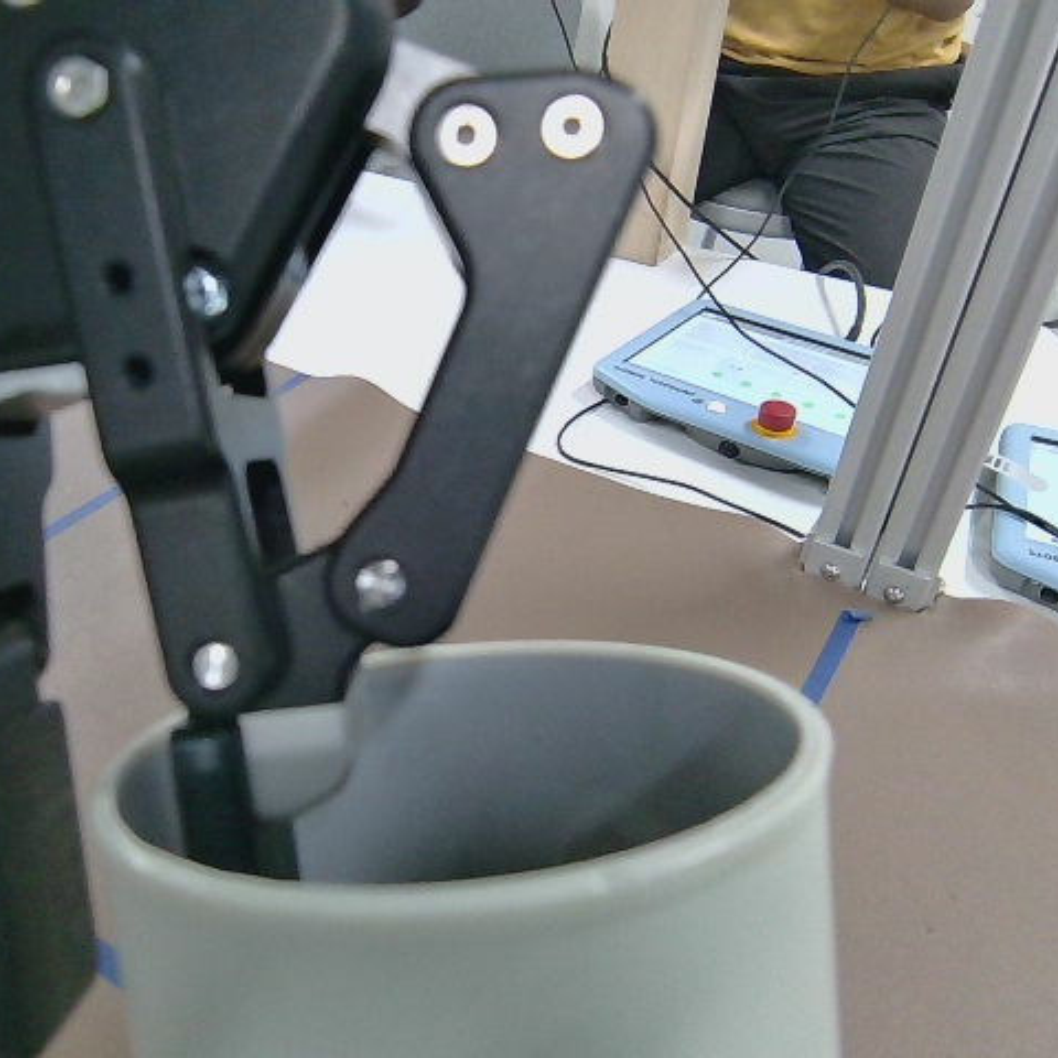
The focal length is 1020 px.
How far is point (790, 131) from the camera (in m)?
1.435
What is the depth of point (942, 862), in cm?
41.1
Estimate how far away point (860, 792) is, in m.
0.440
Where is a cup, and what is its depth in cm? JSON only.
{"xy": [587, 838], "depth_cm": 16.3}
